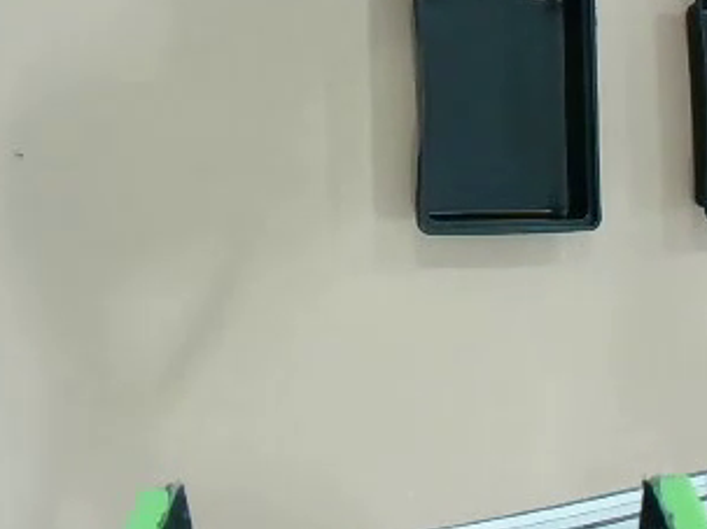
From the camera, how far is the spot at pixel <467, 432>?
Looks like 0.59 meters.
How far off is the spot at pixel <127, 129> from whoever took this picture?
That's 0.52 meters.
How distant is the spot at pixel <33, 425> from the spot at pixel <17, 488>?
approx 0.04 meters
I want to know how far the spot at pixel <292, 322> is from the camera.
I'd say 0.55 meters.
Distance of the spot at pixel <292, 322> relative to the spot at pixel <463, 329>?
I get 0.12 meters.
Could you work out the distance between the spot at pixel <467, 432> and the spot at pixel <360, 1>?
~0.31 meters
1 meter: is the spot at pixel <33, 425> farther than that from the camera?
No.
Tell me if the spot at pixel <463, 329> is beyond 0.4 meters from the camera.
Yes.
